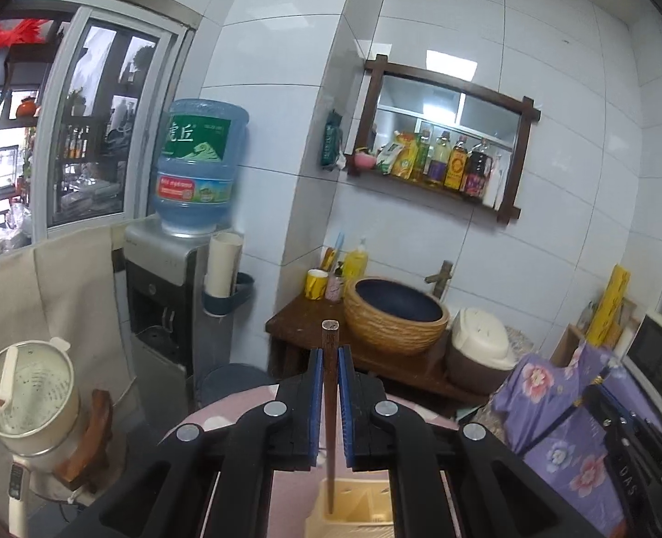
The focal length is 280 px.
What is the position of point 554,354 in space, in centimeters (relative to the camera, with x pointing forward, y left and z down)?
(104.7, -112.5, 41.3)

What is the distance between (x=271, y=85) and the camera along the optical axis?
2.542 feet

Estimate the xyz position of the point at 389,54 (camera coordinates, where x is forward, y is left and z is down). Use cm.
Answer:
(97.6, -25.8, -95.8)

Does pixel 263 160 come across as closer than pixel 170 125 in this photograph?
No

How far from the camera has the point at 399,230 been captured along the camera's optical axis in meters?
1.173

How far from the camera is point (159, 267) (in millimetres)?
710

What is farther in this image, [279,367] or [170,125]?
[279,367]

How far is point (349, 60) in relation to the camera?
2.790ft

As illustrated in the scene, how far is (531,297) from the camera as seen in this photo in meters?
1.050

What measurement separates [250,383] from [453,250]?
38.45 inches

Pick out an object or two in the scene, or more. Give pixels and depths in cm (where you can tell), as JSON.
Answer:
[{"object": "reddish-brown wooden chopstick", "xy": [329, 415]}, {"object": "pale yellow plastic utensil caddy", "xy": [351, 522]}, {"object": "pink polka-dot worktop", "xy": [289, 503], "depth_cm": 35.6}]

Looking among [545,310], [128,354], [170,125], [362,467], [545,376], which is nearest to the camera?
[362,467]

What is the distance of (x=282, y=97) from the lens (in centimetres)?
77.7

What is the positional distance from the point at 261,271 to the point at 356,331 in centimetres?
38.0

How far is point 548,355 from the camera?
106.9 cm

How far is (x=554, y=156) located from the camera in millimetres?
869

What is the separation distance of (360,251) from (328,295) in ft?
0.749

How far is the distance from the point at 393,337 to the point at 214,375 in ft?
2.199
